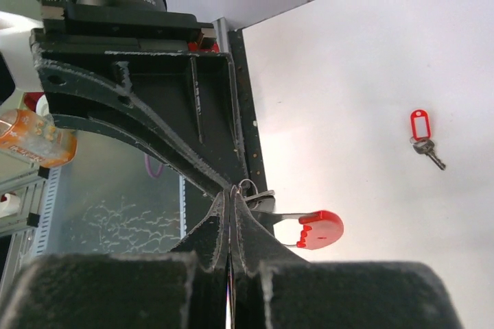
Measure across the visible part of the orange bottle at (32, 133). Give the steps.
True span ≈ 9.1 cm
Endpoints: (23, 155), (40, 117)
Span in the image = √((40 − 23)² + (155 − 117)²) = 42 px
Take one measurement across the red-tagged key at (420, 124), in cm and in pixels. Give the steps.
True span ≈ 4.3 cm
Endpoints: (418, 109), (422, 137)
Span in the image = √((422 − 418)² + (137 − 109)²) = 28 px
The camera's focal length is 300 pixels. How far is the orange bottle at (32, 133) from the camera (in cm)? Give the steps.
Depth = focal length × true span / span in the image = 300 × 9.1 / 42 = 65.0 cm
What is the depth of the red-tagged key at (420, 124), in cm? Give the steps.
Depth = focal length × true span / span in the image = 300 × 4.3 / 28 = 46.1 cm
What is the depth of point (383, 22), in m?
0.537
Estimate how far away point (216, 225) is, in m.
0.099
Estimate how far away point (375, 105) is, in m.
0.482
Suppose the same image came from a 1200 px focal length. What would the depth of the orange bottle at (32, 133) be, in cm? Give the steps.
Depth = focal length × true span / span in the image = 1200 × 9.1 / 42 = 260.0 cm
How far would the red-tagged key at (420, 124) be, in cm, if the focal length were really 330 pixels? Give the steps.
Depth = focal length × true span / span in the image = 330 × 4.3 / 28 = 50.7 cm
